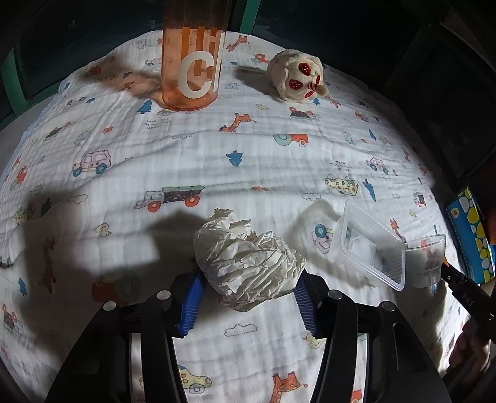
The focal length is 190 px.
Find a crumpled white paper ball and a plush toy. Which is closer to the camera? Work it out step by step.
Crumpled white paper ball: at (248, 260), depth ≈ 8.9 cm
Plush toy: at (296, 77), depth ≈ 21.6 cm
Comparison: 8.9 < 21.6
Closer: crumpled white paper ball
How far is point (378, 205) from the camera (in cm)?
19.8
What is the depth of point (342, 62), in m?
0.392
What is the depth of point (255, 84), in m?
0.270
